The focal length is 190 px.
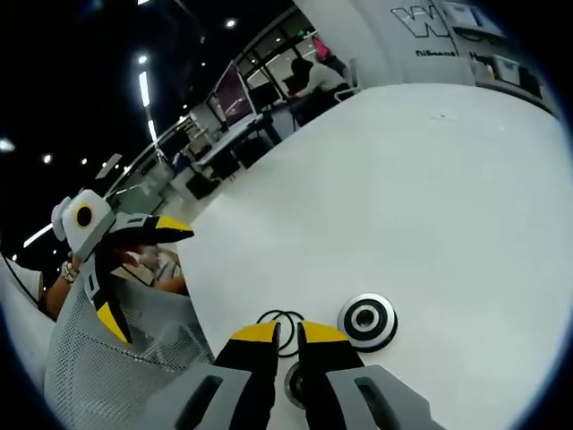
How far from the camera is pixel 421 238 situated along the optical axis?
14.6 centimetres

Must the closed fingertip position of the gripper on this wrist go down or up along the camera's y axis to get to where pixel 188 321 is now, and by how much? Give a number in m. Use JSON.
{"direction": "down", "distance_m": 0.082}

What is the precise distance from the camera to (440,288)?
4.26 inches

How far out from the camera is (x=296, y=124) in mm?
1789

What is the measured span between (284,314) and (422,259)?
13.6cm

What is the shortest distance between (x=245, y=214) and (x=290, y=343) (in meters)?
0.248

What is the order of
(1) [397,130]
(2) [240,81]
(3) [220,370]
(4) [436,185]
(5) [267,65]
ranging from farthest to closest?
(5) [267,65]
(2) [240,81]
(1) [397,130]
(4) [436,185]
(3) [220,370]

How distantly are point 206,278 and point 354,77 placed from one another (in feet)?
7.338

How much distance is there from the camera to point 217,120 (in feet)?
14.042

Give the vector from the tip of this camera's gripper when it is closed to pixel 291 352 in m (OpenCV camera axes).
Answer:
(-0.002, 0.043, 0.010)

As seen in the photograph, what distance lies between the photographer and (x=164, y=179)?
4.111 meters

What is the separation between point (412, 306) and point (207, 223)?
41.9 centimetres

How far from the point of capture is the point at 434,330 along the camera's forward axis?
3.57 inches

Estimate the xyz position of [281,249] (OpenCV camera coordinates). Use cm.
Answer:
(-0.9, 2.6, 23.1)

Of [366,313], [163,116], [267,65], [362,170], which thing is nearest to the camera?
[366,313]

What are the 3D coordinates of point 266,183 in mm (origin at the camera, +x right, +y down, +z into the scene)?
(-49, -96, 396)

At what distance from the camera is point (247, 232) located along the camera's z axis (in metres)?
0.297

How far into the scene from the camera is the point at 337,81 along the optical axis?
1.510 metres

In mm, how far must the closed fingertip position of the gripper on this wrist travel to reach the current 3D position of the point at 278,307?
53

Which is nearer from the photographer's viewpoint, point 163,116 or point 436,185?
point 436,185

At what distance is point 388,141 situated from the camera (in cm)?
29.0

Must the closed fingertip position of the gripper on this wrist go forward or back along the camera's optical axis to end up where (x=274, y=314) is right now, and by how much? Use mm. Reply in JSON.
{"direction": "forward", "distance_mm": 45}

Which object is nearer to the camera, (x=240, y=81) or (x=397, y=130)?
(x=397, y=130)

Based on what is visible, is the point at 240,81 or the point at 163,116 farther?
the point at 163,116

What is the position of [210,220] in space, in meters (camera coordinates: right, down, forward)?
(-0.182, -0.017, 0.414)

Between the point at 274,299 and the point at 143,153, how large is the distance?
5.750m

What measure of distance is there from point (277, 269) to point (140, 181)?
5.444 m
